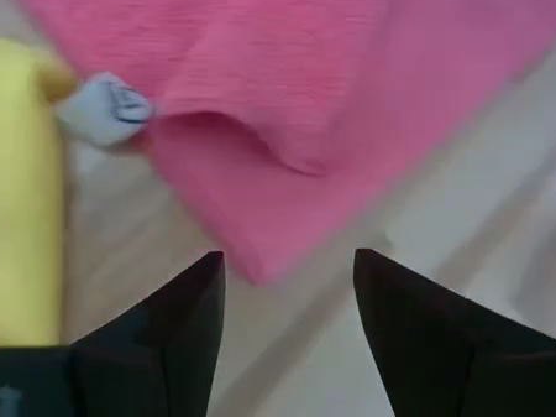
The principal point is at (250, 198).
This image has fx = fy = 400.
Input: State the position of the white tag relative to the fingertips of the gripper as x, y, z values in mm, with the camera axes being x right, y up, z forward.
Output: -55, 46, 15
